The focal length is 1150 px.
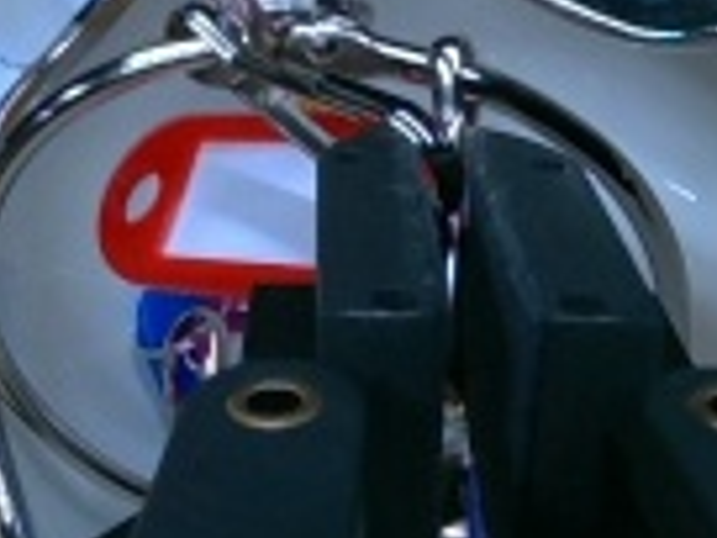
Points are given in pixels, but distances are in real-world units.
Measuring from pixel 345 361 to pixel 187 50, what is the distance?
73 millimetres

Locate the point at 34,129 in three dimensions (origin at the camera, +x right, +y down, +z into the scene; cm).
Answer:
(-4.4, -1.9, 15.4)

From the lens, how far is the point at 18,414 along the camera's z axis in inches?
6.10

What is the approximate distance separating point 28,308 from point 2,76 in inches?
4.57

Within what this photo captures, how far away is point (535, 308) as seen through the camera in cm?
8.0

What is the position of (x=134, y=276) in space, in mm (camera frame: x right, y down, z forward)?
(-31, 1, 161)

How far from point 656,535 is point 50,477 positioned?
0.103m

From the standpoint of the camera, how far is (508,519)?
84 millimetres

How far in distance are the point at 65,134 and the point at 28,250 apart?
0.017 m

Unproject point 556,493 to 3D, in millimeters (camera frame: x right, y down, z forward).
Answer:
(14, 16, 82)

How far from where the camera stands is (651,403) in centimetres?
7.5

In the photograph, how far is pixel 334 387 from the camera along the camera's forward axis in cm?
7.7

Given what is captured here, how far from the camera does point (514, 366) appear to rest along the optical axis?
81 millimetres

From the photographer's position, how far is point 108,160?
158 mm

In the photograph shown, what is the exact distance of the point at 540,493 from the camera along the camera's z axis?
8.2 centimetres

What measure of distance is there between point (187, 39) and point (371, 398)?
0.251ft

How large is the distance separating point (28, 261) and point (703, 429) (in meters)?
0.109

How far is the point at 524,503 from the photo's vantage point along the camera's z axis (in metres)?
0.082
